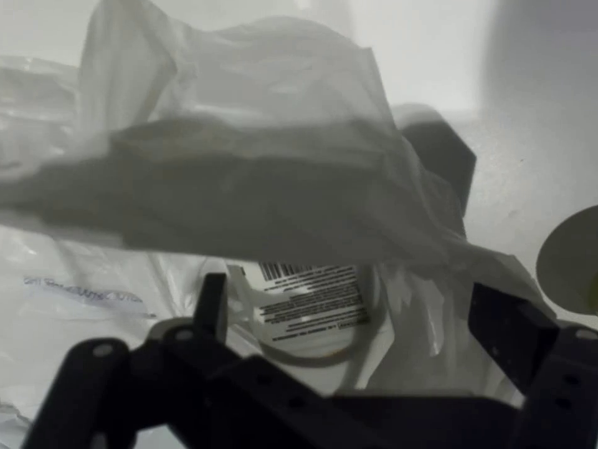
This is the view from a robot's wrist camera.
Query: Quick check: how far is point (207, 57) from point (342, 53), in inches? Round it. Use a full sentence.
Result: In the real scene, point (207, 57) and point (342, 53) are separated by 2 inches, point to point.
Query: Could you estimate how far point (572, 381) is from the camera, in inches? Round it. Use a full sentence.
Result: Measured from the camera, point (572, 381) is 4 inches away.
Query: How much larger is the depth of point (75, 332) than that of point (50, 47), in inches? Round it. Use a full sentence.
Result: The difference in camera distance, point (75, 332) minus point (50, 47), is 2 inches.
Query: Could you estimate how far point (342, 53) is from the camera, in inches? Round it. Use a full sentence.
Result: From the lens, point (342, 53) is about 7 inches away.
